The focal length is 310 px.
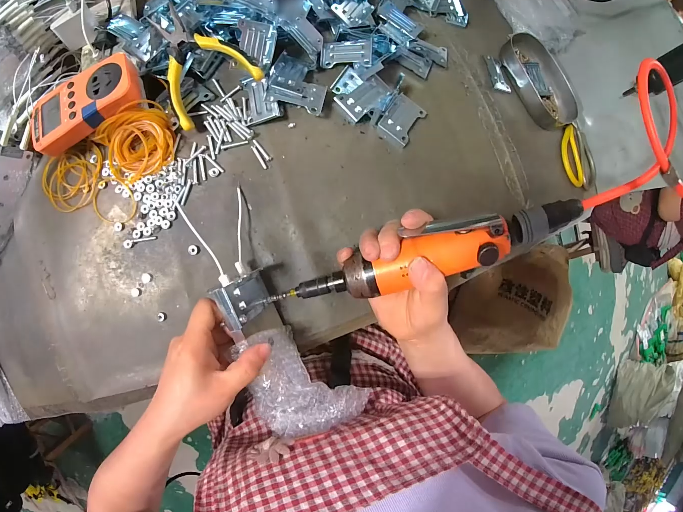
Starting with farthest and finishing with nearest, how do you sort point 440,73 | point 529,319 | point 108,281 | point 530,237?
point 529,319
point 440,73
point 108,281
point 530,237

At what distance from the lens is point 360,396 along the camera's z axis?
275 millimetres

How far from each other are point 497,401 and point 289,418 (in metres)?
0.267

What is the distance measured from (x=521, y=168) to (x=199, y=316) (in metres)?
0.424

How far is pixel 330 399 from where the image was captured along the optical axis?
9.98 inches

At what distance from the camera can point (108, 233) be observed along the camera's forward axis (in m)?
0.253

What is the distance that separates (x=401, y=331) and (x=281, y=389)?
12.1cm

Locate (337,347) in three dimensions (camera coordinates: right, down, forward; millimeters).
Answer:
(-2, 109, 361)

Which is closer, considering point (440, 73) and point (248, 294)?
point (248, 294)

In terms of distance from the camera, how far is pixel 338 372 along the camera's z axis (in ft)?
1.099

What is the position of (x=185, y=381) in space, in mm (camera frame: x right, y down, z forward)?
(-114, 97, 198)

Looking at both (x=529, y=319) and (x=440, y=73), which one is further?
(x=529, y=319)

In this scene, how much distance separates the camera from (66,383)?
0.230 meters

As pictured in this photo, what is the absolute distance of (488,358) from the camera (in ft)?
4.020

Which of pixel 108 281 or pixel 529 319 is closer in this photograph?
pixel 108 281

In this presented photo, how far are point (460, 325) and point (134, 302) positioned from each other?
1.062 metres

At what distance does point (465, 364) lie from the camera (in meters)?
0.307

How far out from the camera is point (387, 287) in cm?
24.1

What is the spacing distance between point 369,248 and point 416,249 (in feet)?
0.120

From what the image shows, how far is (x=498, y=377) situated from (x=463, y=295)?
510 millimetres

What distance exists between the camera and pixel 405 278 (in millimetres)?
236

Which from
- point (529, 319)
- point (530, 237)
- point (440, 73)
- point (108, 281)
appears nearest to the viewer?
point (530, 237)

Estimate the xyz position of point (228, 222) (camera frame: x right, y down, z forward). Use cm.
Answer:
(-10.7, -3.2, 28.0)
